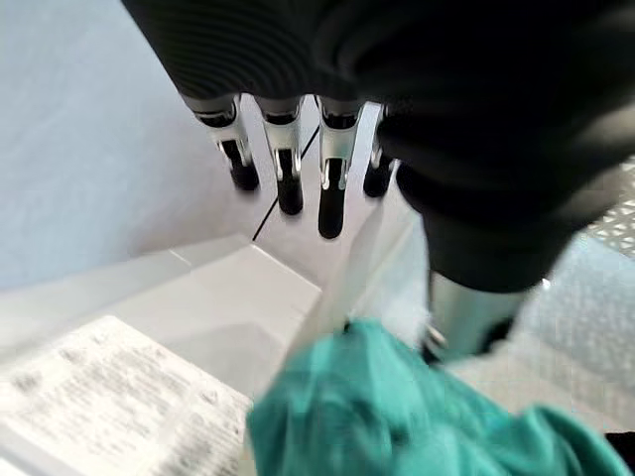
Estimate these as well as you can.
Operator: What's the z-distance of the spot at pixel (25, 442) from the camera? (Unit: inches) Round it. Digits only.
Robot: 5
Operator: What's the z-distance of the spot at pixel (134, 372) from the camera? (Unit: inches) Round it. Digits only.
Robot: 8
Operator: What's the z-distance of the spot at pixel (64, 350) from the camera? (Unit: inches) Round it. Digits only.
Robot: 7
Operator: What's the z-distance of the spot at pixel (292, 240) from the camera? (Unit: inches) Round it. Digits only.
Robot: 22
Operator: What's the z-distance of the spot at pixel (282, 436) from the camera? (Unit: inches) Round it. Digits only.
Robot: 5
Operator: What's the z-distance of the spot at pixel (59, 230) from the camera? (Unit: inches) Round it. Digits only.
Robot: 22
